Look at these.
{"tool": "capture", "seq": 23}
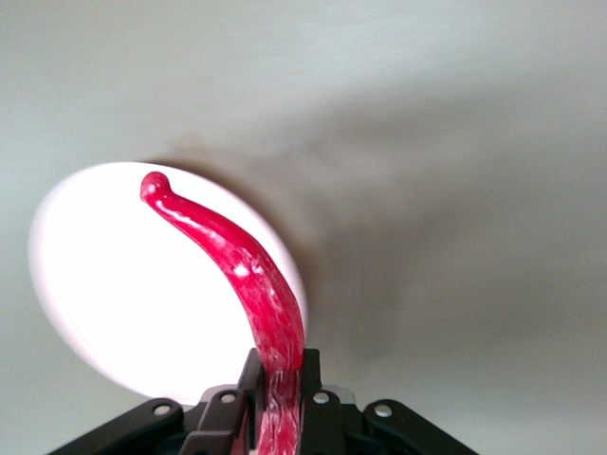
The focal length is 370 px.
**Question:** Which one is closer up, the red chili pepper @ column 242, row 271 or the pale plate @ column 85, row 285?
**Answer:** the red chili pepper

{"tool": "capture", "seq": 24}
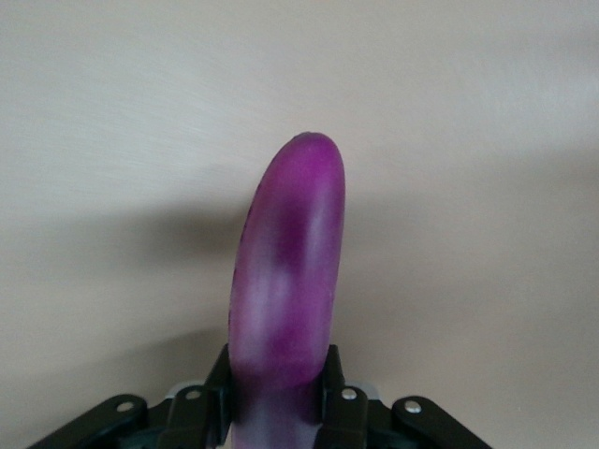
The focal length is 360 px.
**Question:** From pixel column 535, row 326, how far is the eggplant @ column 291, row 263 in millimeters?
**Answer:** about 219 mm

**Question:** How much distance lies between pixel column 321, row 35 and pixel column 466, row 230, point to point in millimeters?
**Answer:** about 138 mm

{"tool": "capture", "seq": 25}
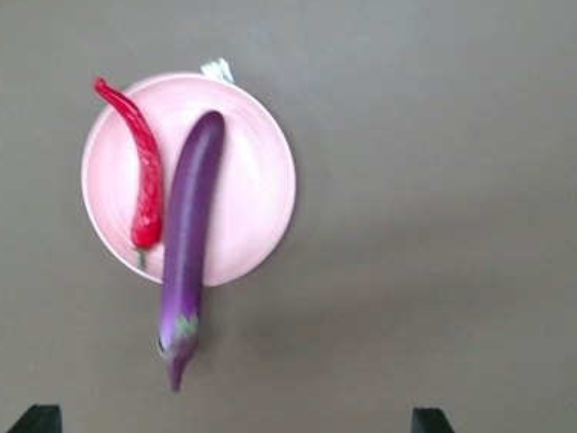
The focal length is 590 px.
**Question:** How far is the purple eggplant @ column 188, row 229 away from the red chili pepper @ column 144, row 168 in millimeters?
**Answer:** about 72 mm

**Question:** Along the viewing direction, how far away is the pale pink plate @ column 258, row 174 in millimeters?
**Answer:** about 555 mm

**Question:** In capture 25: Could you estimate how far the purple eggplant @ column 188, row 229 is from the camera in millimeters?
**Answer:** about 536 mm

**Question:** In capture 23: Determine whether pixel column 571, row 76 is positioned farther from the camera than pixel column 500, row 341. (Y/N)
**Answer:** N

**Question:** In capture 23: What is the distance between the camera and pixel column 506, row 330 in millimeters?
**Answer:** about 249 mm

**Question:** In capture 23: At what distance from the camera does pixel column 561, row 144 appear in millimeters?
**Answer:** about 201 mm

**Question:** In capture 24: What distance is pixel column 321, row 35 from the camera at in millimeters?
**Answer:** about 183 mm

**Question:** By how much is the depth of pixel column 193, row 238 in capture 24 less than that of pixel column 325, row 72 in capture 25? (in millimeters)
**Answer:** 369 mm

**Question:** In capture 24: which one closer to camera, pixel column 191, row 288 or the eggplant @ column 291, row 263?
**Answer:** the eggplant @ column 291, row 263

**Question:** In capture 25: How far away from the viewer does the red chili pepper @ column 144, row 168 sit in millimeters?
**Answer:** about 546 mm

